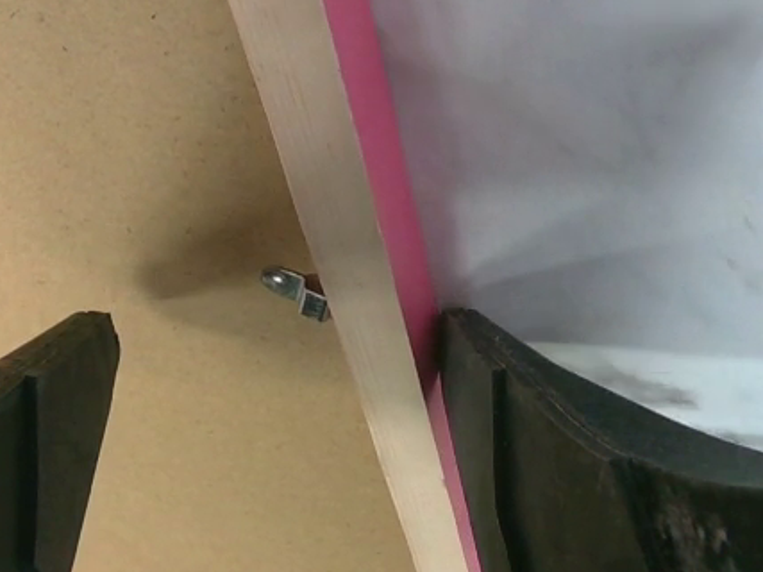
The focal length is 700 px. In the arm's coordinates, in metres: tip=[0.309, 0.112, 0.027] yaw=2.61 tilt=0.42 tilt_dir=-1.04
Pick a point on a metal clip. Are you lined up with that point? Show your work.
Metal clip: at (288, 283)
Where the gripper would land: (285, 306)
Error right in the picture ~ 0.001 m
Error up in the picture ~ 0.006 m
Picture right, in the arm's axes = (cos(yaw), sin(yaw)) = (cos(2.61), sin(2.61)) = (-0.862, 0.507)
Picture up, in the arm's axes = (-sin(yaw), cos(yaw)) = (-0.507, -0.862)
Move = error right * picture right + error up * picture up = 0.001 * (-0.862, 0.507) + 0.006 * (-0.507, -0.862) = (-0.004, -0.005) m
New position = tip + move = (0.309, 0.112) + (-0.004, -0.005) = (0.305, 0.107) m
Distance to move = sqrt((-0.004)**2 + (-0.005)**2) = 0.006 m
Lined up (within 0.02 m)? 0.006 < 0.02, so yes
